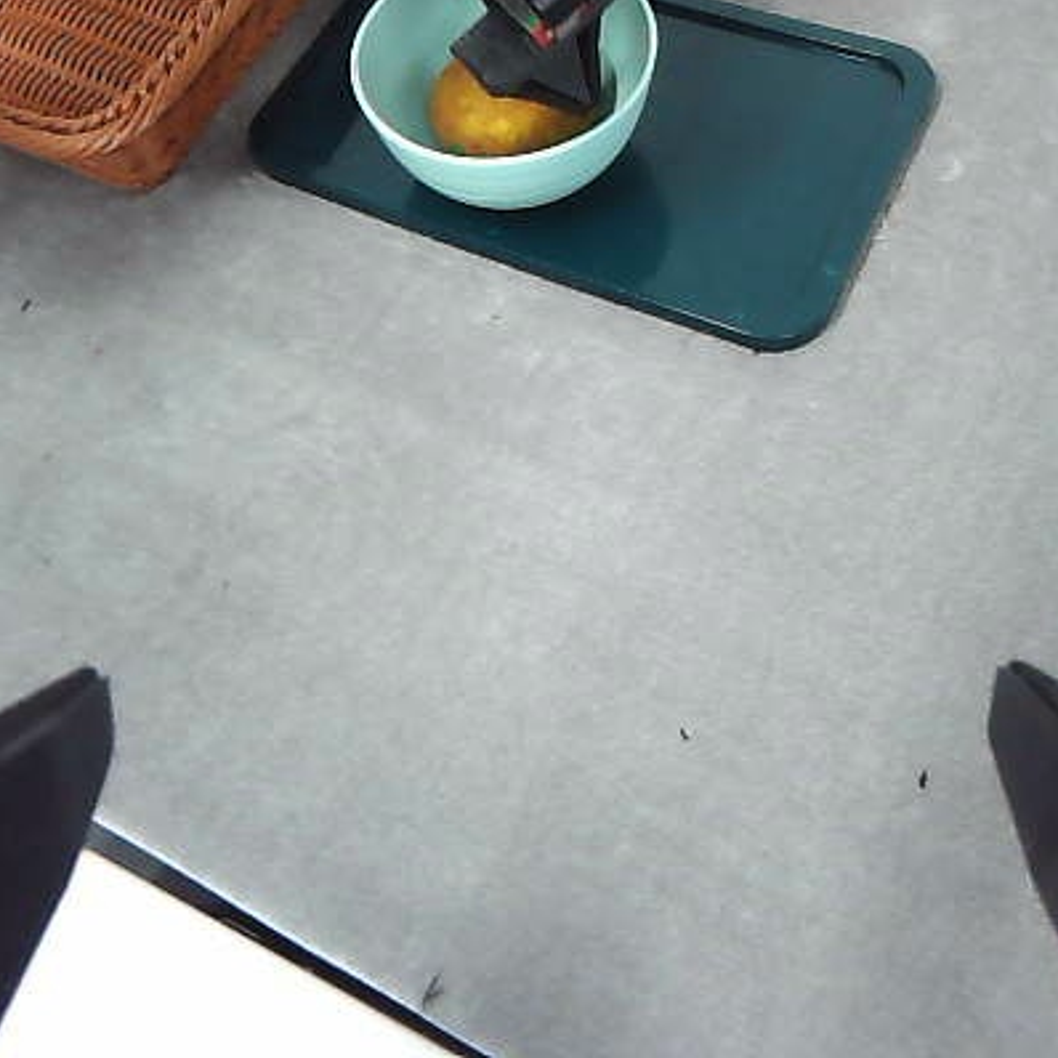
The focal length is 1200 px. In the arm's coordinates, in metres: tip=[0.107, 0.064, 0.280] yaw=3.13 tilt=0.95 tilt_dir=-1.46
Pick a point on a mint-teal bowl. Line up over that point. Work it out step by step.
Mint-teal bowl: pixel (402, 46)
Going straight down, the gripper lands at: (688, 1013)
Error right in the image ≈ -0.094 m
Error up in the image ≈ 0.347 m
Image right, in the arm's axes = (cos(yaw), sin(yaw)) = (cos(3.13), sin(3.13)) = (-1.000, 0.012)
Image up, in the arm's axes = (-sin(yaw), cos(yaw)) = (-0.012, -1.000)
Move = error right × image right + error up × image up = -0.094 × (-1.000, 0.012) + 0.347 × (-0.012, -1.000) = (0.090, -0.348) m
Target = tip + move = (0.107, 0.064) + (0.090, -0.348) = (0.197, -0.284) m
Distance to move = √(0.090² + (-0.348)²) = 0.359 m
Already lined up (within 0.02 m)? 0.359 ≥ 0.02, so no
